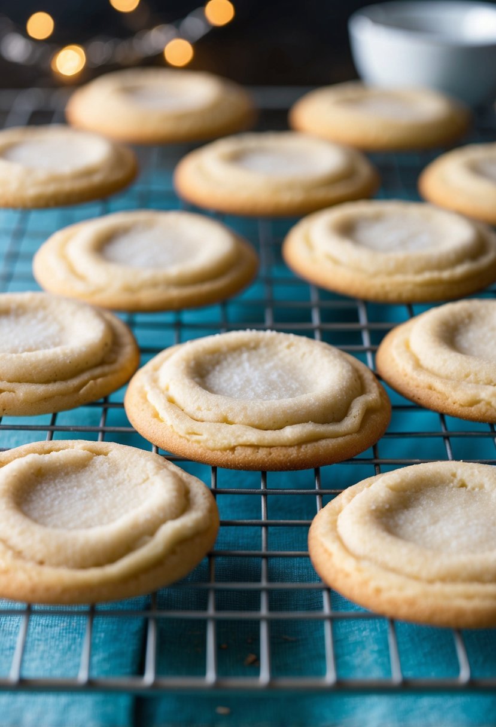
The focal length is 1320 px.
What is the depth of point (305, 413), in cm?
36.9
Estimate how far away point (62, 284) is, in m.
0.445
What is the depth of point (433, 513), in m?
0.343
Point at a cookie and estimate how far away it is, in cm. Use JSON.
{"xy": [257, 403], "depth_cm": 36.9}
